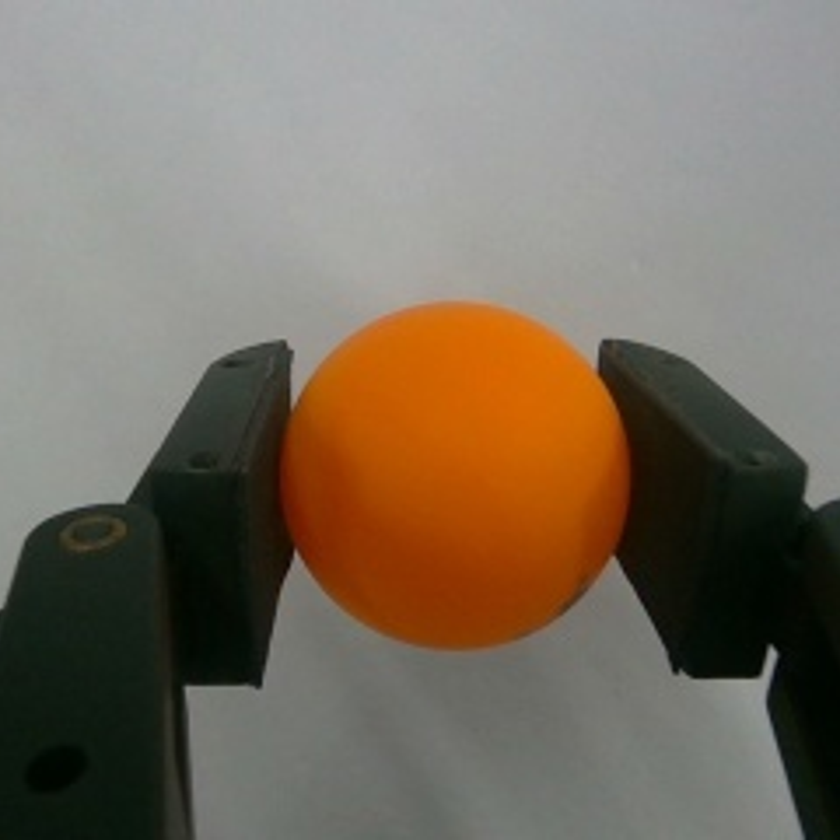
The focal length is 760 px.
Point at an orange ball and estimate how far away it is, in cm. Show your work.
Location: (456, 446)
Endpoints: (455, 302), (455, 645)
Size in the image = 645 - 302 = 343 px
Actual size ≈ 4.3 cm
Depth = focal length * actual size / size in the image = 760 * 4.3 / 343 = 9.5 cm
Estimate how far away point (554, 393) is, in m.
0.091
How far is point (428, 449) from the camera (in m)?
0.087
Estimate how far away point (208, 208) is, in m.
0.157
